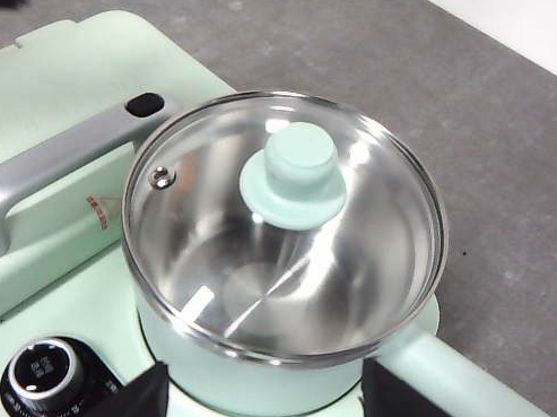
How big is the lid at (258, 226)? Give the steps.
Actual span ~ 15.3 cm
Edge pixels: (123, 223), (444, 232)
Span in the image = sqrt((444 - 123)**2 + (232 - 223)**2) = 321 px
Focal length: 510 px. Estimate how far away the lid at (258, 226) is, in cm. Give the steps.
Distance = focal length * actual span / span in the image = 510 * 15.3 / 321 = 24.3 cm
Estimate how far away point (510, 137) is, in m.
0.513
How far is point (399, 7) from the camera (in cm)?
62.2
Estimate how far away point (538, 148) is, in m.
0.508
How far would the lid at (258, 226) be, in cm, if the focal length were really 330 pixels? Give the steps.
Distance = focal length * actual span / span in the image = 330 * 15.3 / 321 = 15.7 cm
